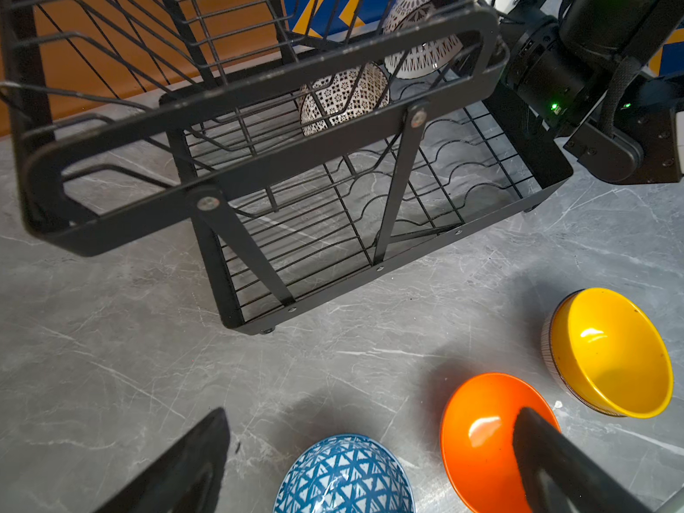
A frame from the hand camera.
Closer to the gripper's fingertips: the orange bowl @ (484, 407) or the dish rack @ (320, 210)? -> orange bowl
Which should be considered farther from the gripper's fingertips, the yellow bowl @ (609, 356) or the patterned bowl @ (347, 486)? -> yellow bowl
